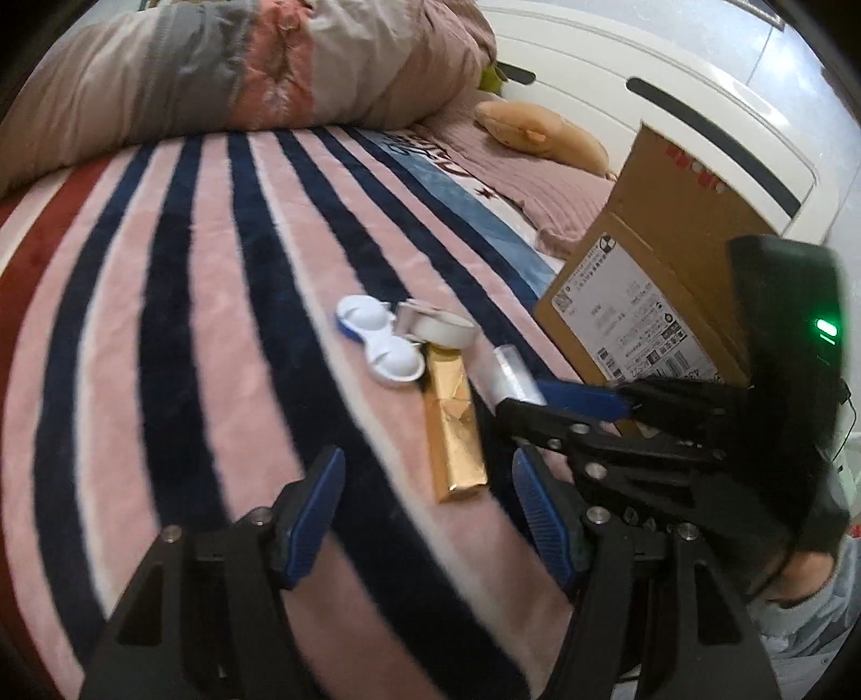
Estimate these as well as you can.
Moving the cardboard box at (641, 300) toward the gold foil bar: is that a move to the left or to the right in this view?
=> left
Is the gold foil bar too wide to fit between gripper fingers that open to 45 mm? Return a boolean.
=> false
Relative to the photo, should the cardboard box at (641, 300) be pushed down or up so it arrives at the gold foil bar?
=> down
